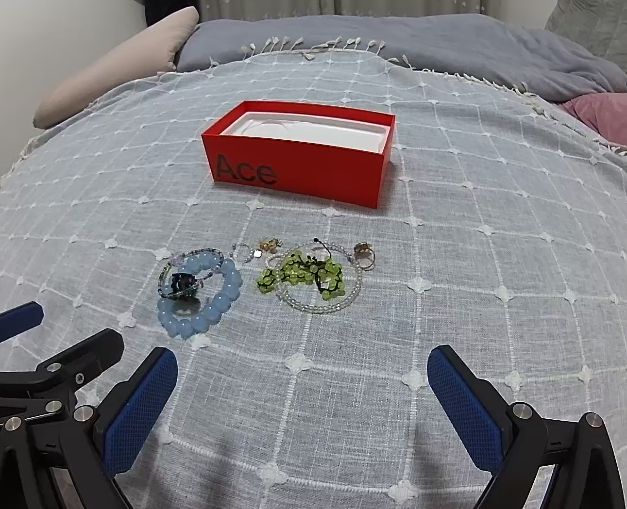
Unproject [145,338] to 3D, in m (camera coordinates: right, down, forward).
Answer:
(-0.123, 0.061, 0.189)

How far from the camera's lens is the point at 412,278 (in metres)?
0.211

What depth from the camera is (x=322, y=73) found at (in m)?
0.568

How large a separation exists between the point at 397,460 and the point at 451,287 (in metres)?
0.127

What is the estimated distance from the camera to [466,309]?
19.2 centimetres

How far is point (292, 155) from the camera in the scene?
25.3 centimetres

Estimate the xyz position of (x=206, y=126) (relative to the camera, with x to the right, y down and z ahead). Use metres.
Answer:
(-0.164, -0.200, 0.415)

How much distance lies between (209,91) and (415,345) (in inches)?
24.57

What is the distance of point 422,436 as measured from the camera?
0.455ft

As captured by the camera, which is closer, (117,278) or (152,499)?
(152,499)

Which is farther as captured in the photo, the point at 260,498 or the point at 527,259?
the point at 527,259

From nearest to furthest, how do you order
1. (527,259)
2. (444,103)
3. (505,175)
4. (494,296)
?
1. (494,296)
2. (527,259)
3. (505,175)
4. (444,103)

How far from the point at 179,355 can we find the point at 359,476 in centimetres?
13.8

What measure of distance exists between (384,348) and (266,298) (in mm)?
89

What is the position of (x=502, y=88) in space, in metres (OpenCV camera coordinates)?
(0.469, -0.414, 0.547)

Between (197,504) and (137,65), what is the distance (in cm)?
100.3

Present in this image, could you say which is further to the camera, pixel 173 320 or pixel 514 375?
pixel 173 320

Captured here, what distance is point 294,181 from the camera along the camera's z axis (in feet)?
0.902

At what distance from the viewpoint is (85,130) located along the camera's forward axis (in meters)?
0.518

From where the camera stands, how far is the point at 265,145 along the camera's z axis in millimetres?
254

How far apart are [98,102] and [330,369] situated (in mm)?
931

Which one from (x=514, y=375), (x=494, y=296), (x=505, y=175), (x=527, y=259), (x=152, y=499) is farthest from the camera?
(x=505, y=175)

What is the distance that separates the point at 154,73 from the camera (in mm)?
667
